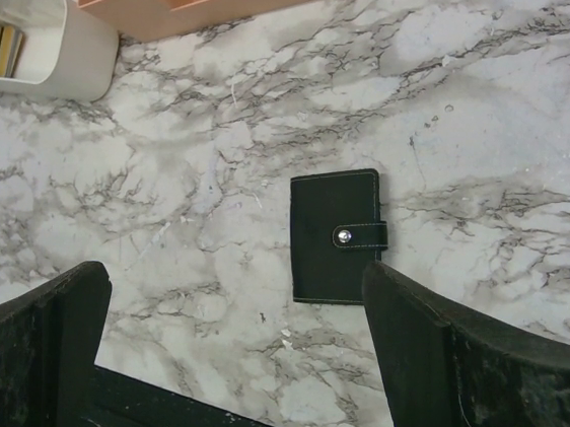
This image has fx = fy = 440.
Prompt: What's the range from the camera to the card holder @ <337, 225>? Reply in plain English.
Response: Its depth is about 0.349 metres.

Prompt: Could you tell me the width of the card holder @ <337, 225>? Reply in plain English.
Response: Probably around 0.079 metres.

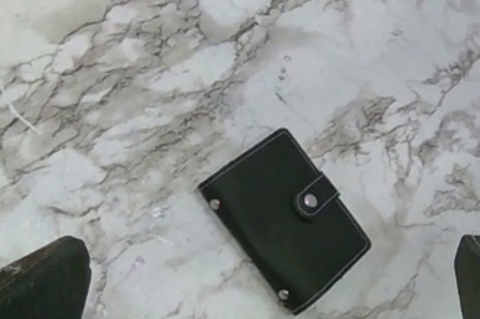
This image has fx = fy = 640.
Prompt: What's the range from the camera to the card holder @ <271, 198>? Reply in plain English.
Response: Its depth is about 0.417 metres.

